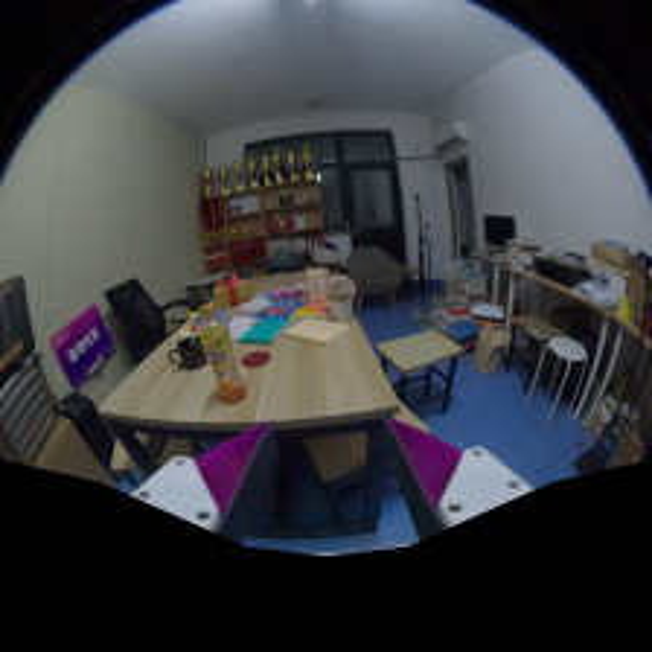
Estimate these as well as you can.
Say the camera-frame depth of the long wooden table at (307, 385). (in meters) Roughly 0.584 m.
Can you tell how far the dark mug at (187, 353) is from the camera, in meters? It's 0.674 m away.
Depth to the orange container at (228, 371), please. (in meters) 0.510 m or so.
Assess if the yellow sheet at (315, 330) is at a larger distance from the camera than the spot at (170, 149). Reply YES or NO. NO
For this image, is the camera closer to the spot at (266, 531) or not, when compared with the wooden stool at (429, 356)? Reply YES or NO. YES
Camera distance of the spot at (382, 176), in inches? Somewhere near 136.1 in.
